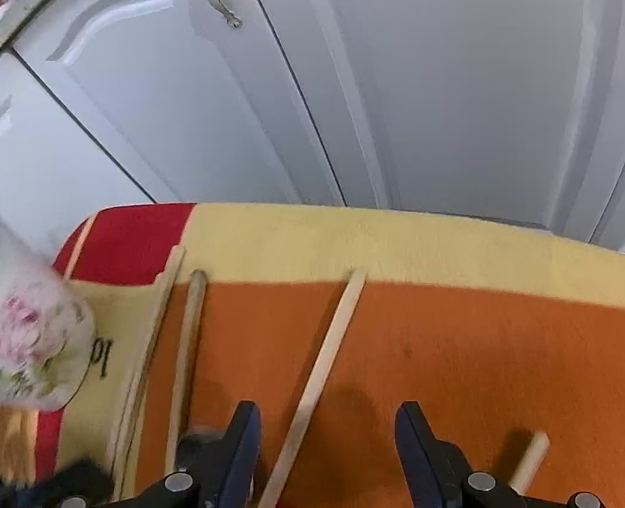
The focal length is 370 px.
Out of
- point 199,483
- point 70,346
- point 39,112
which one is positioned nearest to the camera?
point 199,483

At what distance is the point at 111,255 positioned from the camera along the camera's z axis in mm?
250

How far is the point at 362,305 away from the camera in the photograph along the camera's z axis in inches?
6.34

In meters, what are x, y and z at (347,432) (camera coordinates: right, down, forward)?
(0.014, 0.070, 0.132)

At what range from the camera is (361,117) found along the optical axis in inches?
18.61

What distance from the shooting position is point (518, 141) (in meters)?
0.414

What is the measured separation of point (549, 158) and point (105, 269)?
1.712ft

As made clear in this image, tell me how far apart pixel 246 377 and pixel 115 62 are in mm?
538

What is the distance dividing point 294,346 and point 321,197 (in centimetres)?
52.0

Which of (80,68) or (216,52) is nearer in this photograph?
(216,52)

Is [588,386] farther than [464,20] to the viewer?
No

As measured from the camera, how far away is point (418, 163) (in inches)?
20.32

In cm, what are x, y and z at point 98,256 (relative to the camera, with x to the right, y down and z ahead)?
(-16.9, -0.5, 25.7)

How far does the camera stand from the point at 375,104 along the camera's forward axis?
447mm

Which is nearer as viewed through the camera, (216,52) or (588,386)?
(588,386)

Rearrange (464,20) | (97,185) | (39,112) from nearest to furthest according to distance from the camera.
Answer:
1. (464,20)
2. (39,112)
3. (97,185)

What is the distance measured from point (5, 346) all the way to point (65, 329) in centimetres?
4.7

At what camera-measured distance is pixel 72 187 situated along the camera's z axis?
597mm

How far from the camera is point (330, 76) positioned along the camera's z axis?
0.427 metres

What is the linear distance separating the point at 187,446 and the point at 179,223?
0.150 metres

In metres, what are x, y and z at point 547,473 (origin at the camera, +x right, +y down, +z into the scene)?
(0.089, 0.077, 0.098)

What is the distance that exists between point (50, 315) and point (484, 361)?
229 millimetres

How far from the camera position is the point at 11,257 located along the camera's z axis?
0.152 metres
